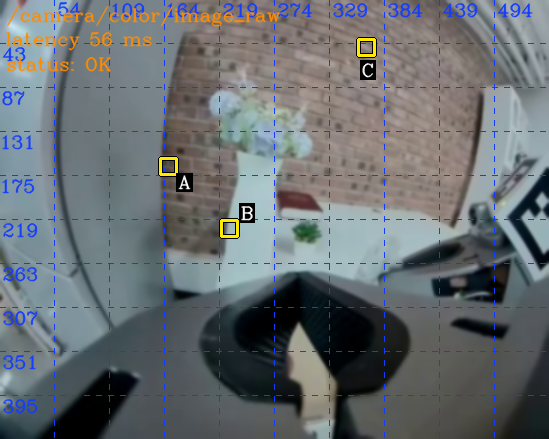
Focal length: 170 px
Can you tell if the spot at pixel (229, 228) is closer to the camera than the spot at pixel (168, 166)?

Yes.

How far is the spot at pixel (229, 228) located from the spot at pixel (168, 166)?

~68.5cm

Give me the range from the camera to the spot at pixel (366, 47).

Around 55.0cm.

